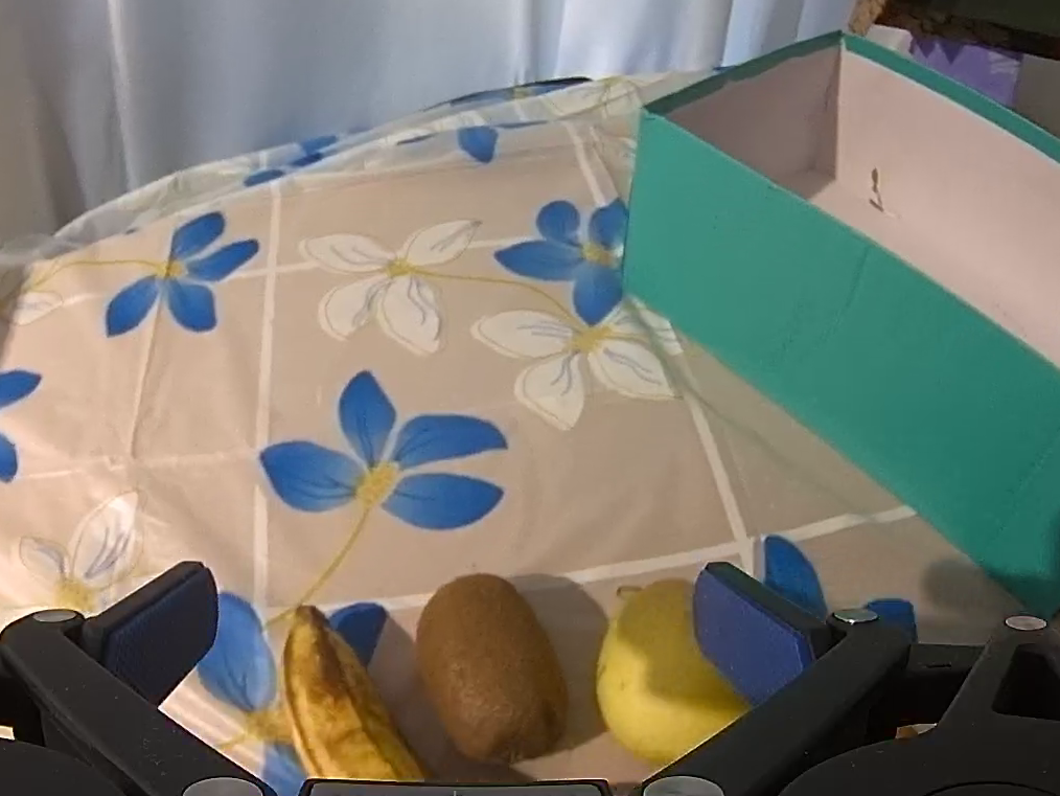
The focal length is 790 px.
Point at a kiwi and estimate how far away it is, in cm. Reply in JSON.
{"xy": [492, 679], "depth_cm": 24.0}
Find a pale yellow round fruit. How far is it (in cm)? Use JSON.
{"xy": [661, 698], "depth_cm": 22.3}
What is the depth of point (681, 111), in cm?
35.8
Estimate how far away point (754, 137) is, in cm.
42.4
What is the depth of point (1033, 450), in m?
0.239
